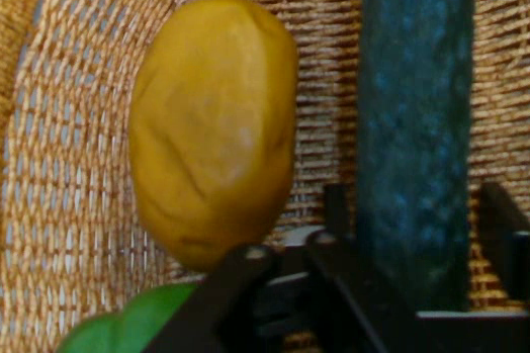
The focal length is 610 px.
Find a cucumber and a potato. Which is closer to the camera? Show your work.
Cucumber: at (418, 70), depth ≈ 16.4 cm
Potato: at (211, 124), depth ≈ 18.4 cm
Depths: 16.4 < 18.4
Closer to the camera: cucumber
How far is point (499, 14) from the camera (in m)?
0.226
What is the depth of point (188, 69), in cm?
18.9
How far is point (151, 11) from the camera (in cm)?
25.0
